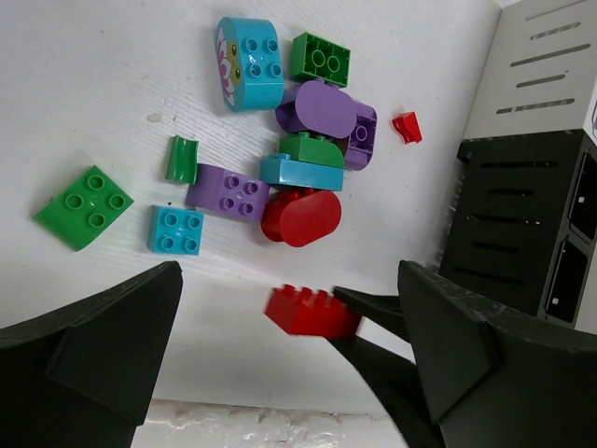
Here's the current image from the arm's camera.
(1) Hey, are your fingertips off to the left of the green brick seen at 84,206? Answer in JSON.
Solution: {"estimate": false}
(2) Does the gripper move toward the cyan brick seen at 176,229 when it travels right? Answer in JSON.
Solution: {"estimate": false}
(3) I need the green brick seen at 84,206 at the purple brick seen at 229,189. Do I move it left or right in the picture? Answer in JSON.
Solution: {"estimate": "right"}
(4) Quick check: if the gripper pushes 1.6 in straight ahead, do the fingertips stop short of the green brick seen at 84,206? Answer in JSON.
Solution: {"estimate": true}
